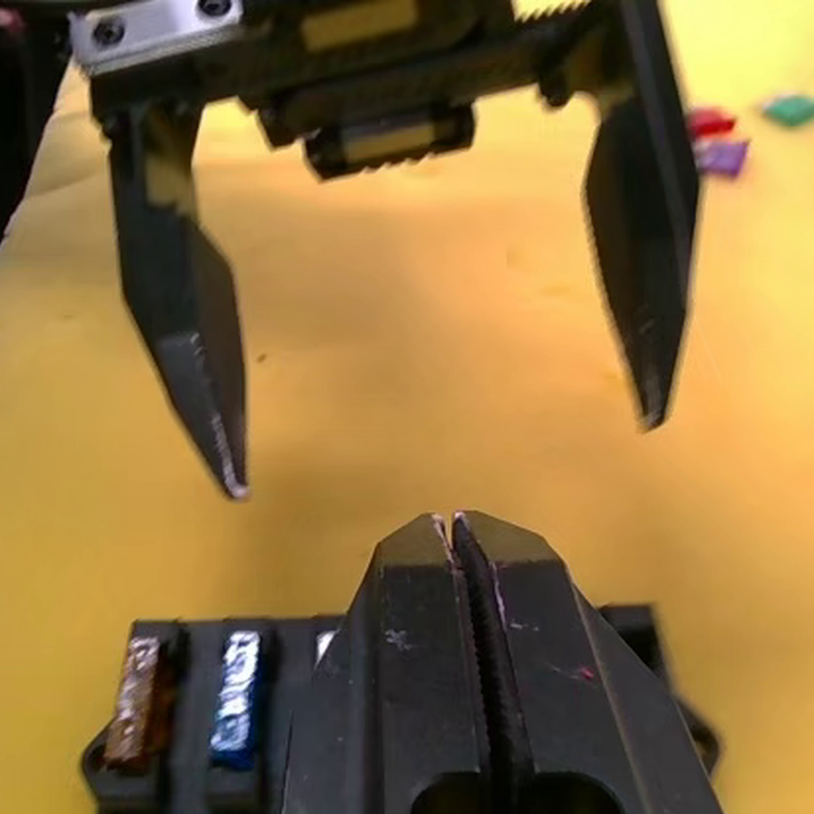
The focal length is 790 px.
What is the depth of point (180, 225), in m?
0.137
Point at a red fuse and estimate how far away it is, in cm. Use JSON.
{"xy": [724, 119], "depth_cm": 26.8}
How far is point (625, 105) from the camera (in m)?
0.131
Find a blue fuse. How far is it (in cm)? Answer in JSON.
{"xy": [237, 718], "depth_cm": 11.7}
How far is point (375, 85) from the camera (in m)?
0.145
